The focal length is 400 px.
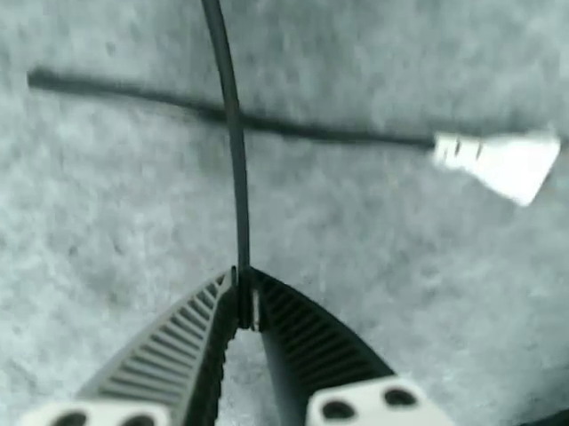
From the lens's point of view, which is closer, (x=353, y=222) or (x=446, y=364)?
(x=353, y=222)

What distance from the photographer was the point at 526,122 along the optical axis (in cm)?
11.3

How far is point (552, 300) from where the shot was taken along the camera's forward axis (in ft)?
0.516

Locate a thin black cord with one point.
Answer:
(240, 213)

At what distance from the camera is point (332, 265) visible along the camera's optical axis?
0.147 m

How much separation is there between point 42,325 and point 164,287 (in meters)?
0.059

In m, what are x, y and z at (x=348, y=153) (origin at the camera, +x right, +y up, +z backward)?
(0.021, 0.017, -0.119)

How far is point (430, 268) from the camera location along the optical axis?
0.148 m

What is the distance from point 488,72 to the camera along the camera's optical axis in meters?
0.105

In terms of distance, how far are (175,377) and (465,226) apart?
0.104 m

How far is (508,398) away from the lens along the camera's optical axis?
20.0cm

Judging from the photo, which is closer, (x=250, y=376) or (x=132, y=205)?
(x=132, y=205)

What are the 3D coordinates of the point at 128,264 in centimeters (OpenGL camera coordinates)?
(-5.5, -2.0, -15.0)

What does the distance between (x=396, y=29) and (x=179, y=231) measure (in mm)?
93

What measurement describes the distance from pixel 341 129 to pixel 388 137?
0.014 meters

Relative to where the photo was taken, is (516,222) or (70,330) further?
(70,330)

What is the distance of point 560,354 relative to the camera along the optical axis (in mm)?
177

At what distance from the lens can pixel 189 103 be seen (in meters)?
0.114
